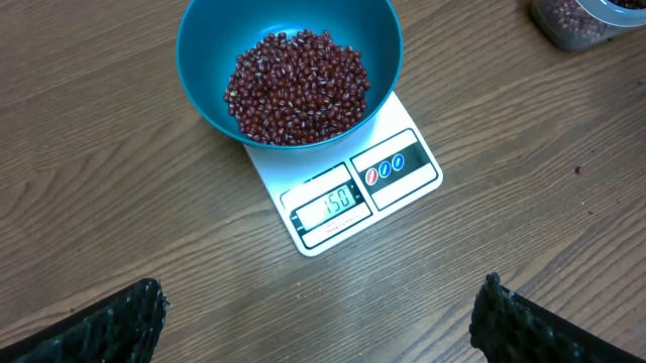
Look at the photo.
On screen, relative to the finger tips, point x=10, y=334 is lower.
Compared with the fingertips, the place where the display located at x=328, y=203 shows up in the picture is higher.
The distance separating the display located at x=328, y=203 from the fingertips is 20.3cm.
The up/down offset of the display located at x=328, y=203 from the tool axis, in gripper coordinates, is 7.6cm down.
